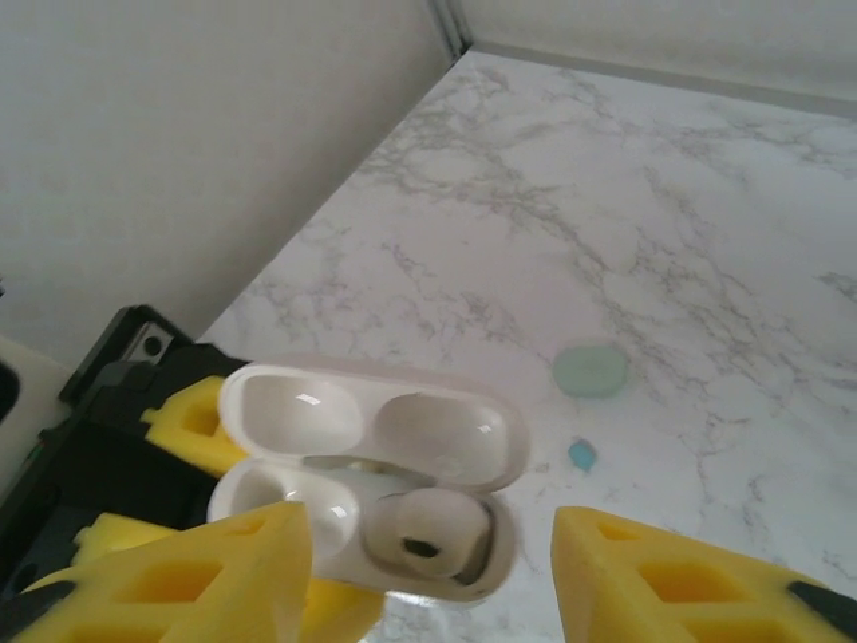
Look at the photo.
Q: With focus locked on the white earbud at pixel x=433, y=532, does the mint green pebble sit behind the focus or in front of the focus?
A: Behind the focus.
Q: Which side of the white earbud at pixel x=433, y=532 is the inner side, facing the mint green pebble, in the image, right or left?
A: Right.
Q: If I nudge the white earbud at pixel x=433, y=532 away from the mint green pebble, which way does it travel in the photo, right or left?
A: Left.
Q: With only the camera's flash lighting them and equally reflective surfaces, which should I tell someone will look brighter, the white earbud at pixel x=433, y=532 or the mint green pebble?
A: The white earbud.
